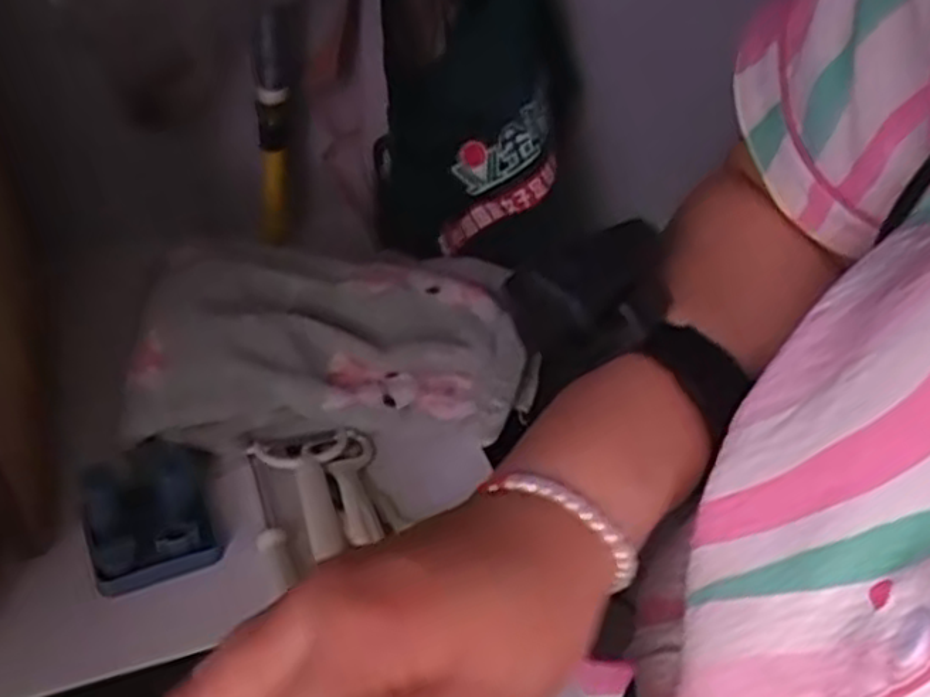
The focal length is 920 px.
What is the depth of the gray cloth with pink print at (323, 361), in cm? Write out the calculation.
Edges: (136, 340), (524, 368)
Physical span ≈ 28.7 cm
Span in the image = √((524 - 136)² + (368 - 340)²) = 389 px
Depth = focal length × physical span / span in the image = 920 × 28.7 / 389 = 67.9 cm
